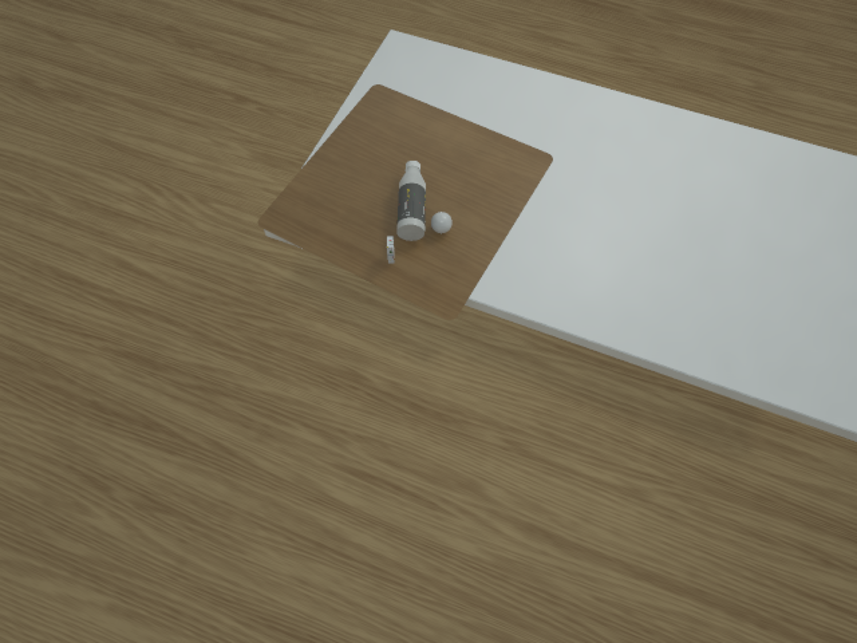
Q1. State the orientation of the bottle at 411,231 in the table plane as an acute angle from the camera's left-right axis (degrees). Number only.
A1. 89

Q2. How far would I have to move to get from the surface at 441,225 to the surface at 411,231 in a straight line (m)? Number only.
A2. 0.056

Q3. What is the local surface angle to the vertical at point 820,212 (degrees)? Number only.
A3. 90

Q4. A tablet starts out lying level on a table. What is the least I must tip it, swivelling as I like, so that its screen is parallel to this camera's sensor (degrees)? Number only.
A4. 27

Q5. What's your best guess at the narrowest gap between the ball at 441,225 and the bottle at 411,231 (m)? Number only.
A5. 0.011

